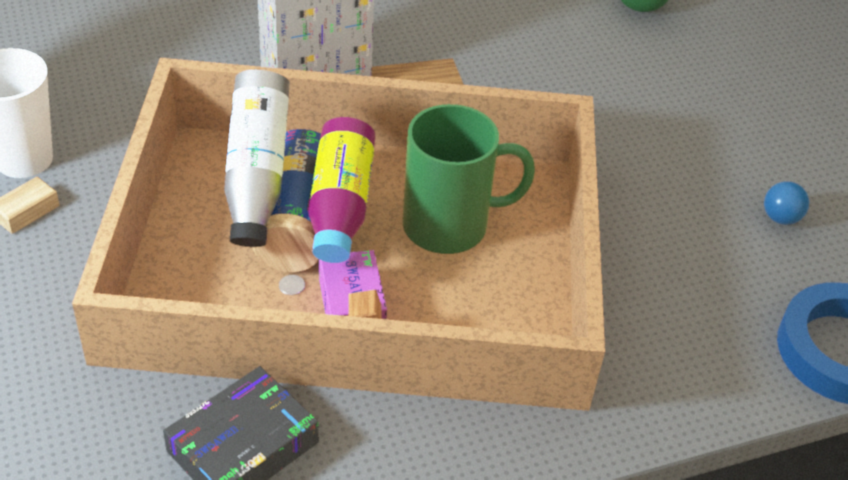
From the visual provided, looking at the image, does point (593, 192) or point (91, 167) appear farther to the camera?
point (91, 167)

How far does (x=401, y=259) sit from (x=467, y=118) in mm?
135

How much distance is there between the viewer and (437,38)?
4.180 ft

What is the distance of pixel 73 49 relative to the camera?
48.24 inches

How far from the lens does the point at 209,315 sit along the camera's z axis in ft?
2.95

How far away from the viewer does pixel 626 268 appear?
41.71 inches

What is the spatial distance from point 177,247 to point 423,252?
214 millimetres

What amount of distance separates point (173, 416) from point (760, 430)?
45.9 cm

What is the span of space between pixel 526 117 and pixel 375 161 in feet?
0.48

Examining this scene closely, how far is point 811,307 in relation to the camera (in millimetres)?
1008

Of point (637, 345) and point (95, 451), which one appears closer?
point (95, 451)

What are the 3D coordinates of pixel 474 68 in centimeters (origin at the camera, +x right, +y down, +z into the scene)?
(5.2, -17.8, 124.3)

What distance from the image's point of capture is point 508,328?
39.37 inches

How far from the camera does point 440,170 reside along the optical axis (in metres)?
0.98

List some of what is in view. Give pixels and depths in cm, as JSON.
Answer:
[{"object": "mug", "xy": [455, 188], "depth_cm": 99.7}, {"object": "block", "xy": [365, 304], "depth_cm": 93.5}]

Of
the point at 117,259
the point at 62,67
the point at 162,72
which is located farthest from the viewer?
the point at 62,67

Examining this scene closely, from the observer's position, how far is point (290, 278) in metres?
1.02

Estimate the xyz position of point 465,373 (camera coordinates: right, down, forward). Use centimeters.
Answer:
(3.2, 10.3, 92.6)
